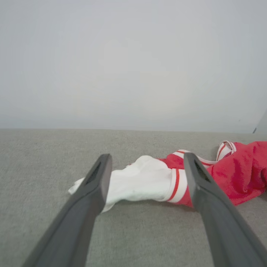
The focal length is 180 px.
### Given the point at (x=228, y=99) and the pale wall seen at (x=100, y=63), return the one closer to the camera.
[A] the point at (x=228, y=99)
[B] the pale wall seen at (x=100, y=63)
[B]

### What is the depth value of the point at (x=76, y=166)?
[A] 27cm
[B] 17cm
[A]

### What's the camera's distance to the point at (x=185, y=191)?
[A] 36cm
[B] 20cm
[B]

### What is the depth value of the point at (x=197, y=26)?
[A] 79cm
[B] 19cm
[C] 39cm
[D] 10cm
[C]

